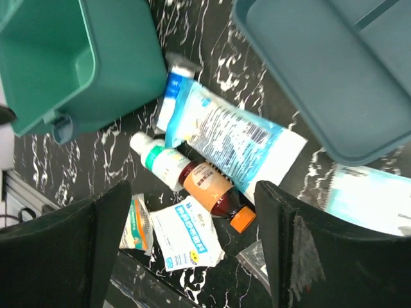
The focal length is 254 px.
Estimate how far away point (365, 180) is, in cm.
24.2
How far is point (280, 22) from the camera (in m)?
0.271
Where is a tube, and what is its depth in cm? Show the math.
Pixel: (237, 138)
Opposite edges: (172, 115), (286, 174)
Apparent size = √((286 − 172)² + (174 − 115)²) = 128 px
Real size ≈ 15.7 cm
Distance from the camera = focal length × real size ÷ apparent size = 254 × 15.7 ÷ 128 = 31.2 cm
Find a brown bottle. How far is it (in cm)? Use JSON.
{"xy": [208, 188], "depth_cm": 29.3}
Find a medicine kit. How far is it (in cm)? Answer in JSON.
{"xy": [84, 64], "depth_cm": 45.8}
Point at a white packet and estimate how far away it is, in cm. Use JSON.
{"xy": [186, 240], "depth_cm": 34.9}
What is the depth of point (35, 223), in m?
0.081
